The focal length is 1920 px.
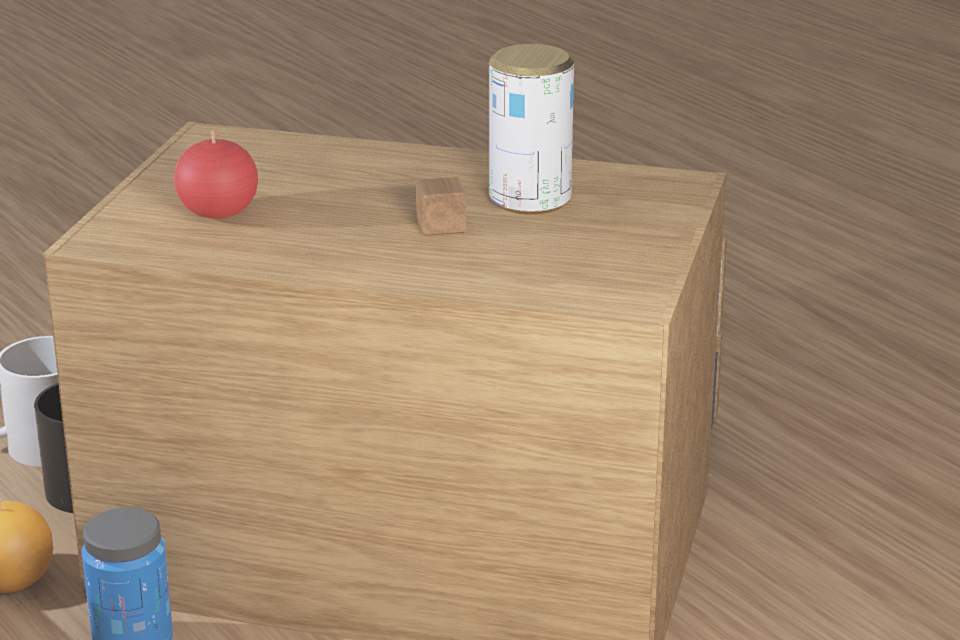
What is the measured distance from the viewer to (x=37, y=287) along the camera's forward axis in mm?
2124

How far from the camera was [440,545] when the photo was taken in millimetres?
1480

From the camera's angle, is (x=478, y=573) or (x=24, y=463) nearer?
(x=478, y=573)

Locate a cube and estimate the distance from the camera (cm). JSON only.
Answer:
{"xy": [441, 206], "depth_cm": 147.6}

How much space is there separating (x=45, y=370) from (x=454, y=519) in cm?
54.4

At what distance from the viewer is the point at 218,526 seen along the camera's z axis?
1.527 meters

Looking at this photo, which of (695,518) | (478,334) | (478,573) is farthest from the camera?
(695,518)

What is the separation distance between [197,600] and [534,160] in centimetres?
45.2

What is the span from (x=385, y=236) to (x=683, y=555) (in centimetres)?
37.9

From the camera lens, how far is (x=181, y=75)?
2743 millimetres

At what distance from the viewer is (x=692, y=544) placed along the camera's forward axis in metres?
1.665

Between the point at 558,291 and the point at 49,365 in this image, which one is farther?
the point at 49,365

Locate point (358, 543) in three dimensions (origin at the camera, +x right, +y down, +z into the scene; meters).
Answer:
(-0.095, 0.175, 1.499)

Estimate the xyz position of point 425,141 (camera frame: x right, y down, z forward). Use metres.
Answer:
(-0.071, -0.234, 2.513)

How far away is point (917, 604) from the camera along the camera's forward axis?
1.584 m

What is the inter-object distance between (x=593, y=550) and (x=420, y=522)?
0.136m

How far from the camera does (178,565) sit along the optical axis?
1555 mm

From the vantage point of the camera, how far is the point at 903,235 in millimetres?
2244
